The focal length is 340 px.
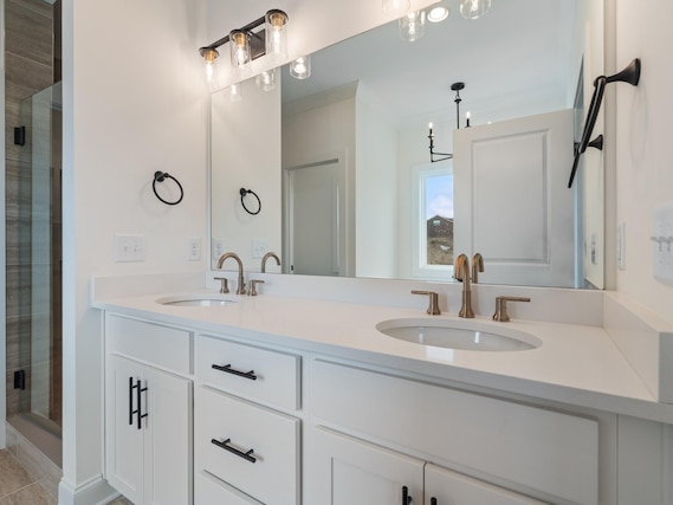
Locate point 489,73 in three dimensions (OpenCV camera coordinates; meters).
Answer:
(0.52, -0.61, 1.17)

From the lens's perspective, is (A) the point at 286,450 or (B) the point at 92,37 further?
(B) the point at 92,37

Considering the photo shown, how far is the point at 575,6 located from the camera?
1.07 meters

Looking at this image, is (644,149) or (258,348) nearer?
(644,149)

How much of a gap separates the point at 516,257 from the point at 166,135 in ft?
5.54

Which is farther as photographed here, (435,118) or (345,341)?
(435,118)

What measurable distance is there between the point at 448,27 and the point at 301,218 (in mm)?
955

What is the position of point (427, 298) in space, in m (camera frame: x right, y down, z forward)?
(0.33, 0.17, 1.23)

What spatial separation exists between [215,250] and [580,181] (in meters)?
1.68

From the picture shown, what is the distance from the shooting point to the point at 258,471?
35.8 inches

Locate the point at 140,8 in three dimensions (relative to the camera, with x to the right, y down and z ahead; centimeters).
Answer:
(-94, -116, 162)

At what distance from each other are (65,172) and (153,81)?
0.61 meters

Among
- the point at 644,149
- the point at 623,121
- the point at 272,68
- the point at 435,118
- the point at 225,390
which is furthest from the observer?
the point at 272,68

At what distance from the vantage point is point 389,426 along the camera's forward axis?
0.71 m

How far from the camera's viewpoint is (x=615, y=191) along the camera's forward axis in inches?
34.4

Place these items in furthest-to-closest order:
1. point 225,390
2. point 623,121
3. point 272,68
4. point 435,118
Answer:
1. point 272,68
2. point 435,118
3. point 225,390
4. point 623,121

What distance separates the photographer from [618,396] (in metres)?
0.50

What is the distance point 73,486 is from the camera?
1.39m

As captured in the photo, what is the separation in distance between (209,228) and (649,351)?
1.85 meters

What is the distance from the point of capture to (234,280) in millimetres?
1794

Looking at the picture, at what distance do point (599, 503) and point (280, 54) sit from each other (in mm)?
1871

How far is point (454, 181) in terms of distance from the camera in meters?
1.20

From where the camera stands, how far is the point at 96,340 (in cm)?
145
